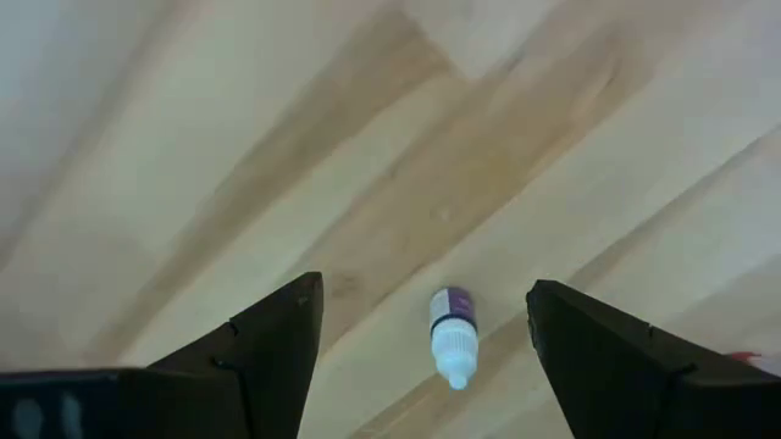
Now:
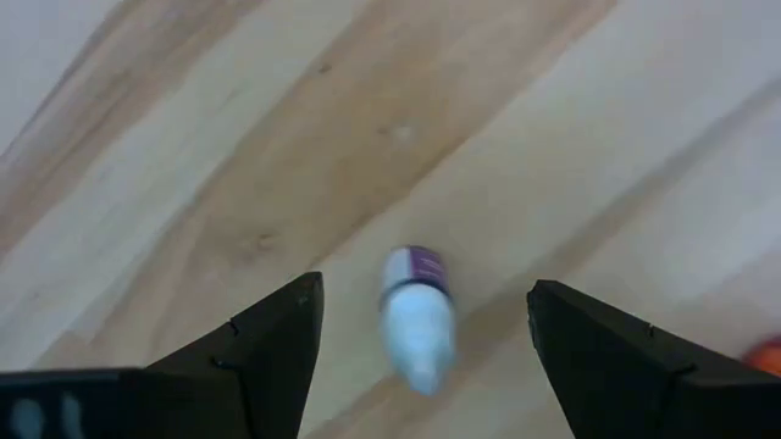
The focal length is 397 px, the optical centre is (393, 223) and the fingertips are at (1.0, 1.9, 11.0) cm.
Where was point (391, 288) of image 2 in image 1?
[436, 320]
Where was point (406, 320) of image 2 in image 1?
[446, 344]
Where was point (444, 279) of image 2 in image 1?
[472, 314]
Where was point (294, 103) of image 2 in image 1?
[372, 194]
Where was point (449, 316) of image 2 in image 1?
[475, 341]
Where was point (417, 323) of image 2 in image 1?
[453, 346]
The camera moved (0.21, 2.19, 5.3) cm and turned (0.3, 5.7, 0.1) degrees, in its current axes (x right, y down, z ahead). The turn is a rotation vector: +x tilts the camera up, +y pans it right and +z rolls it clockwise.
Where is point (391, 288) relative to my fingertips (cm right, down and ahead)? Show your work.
Match in image 1: (436, 320)
Lens distortion: small
With the camera's turn undone = (436, 320) rotated by (-0.3, -5.7, -0.1) degrees = (397, 322)
Shift in y = 322 - 288 = 34 px
Pixels from centre = 322 - 223 = 99 px
Depth = (focal length × move down - pixels from centre × move ahead) / shift = (397 × 2.19 - 99 × 5.3) / 34 = (869.43 - 524.7) / 34 = 344.73 / 34 = 10.1 cm
Right of the camera = (x - centre x) × depth / focal length = (391 - 393) × 10.1 / 397 = -0.1 cm
Down from the camera = (y - centre y) × depth / focal length = (288 - 223) × 10.1 / 397 = 1.7 cm
From the fingertips = (right, down, depth) - fingertips = (-0.1, 1.7, 10.1) - (1.0, 1.9, 11.0) = (-1.1, -0.2, -0.9) cm
Is that point where the fingertips would close? yes
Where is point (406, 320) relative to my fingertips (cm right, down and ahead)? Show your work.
Match in image 1: (446, 344)
Lens distortion: small
With the camera's turn undone = (446, 344) rotated by (-0.3, -5.7, -0.1) degrees = (406, 345)
Shift in y = 345 - 320 = 25 px
Pixels from centre = 345 - 223 = 122 px
Depth = (focal length × move down - pixels from centre × move ahead) / shift = (397 × 2.19 - 122 × 5.3) / 25 = (869.43 - 646.6) / 25 = 222.83 / 25 = 8.9 cm
Right of the camera = (x - centre x) × depth / focal length = (406 - 393) × 8.9 / 397 = 0.3 cm
Down from the camera = (y - centre y) × depth / focal length = (320 - 223) × 8.9 / 397 = 2.2 cm
From the fingertips = (right, down, depth) - fingertips = (0.3, 2.2, 8.9) - (1.0, 1.9, 11.0) = (-0.7, 0.3, -2.1) cm
Is that point where the fingertips would close? yes
